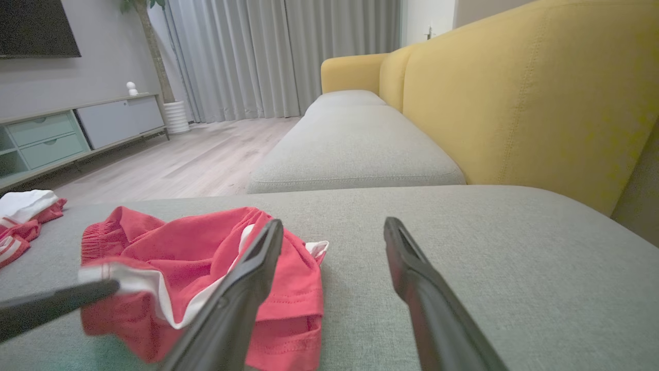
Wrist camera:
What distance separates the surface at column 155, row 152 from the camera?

About 2.38 meters.

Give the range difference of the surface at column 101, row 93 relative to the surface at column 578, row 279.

About 2.10 meters.

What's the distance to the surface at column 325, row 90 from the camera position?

About 2.74 meters.

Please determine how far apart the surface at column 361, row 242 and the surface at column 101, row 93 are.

About 3.22 meters.

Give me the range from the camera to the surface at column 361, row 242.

About 0.29 meters.

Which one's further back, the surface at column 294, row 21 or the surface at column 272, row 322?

The surface at column 294, row 21.

